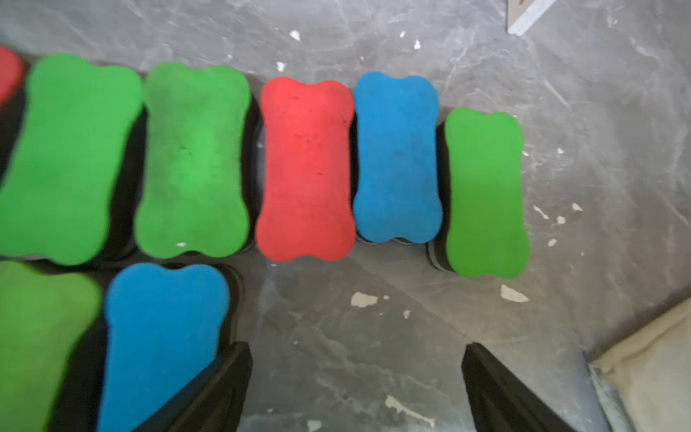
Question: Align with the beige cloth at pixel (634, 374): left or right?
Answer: right

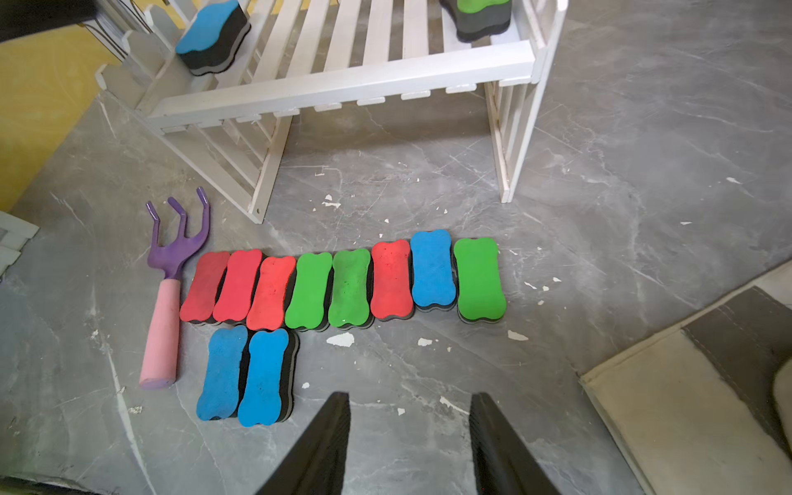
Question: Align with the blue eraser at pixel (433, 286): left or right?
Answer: right

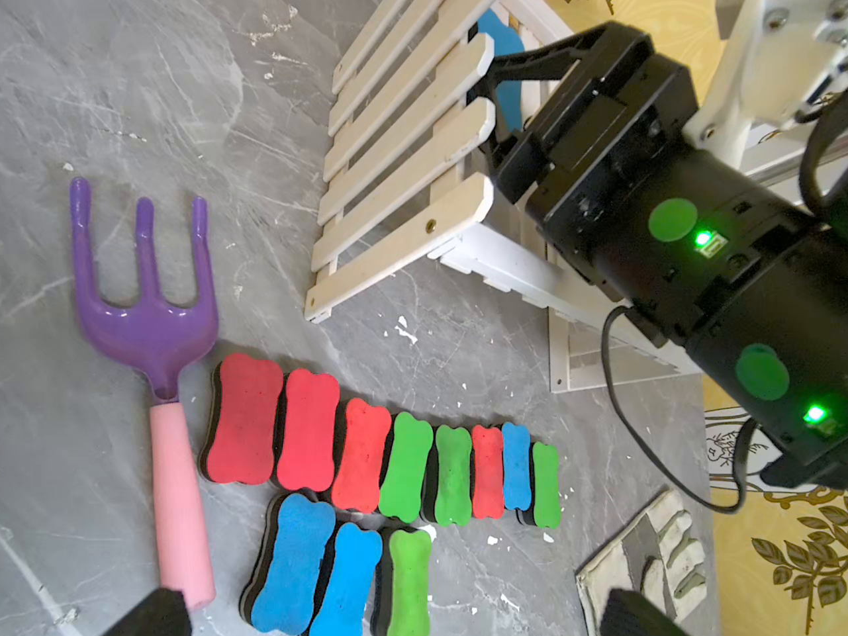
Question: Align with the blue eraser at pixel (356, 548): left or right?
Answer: left

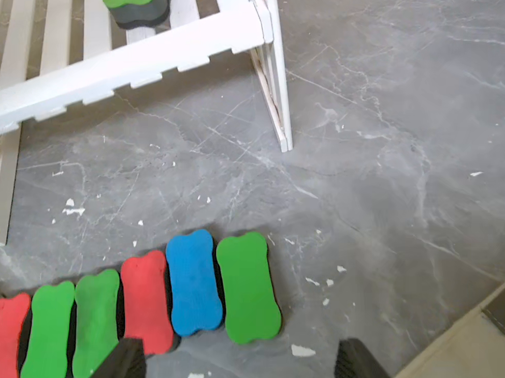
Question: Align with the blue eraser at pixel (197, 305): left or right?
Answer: left

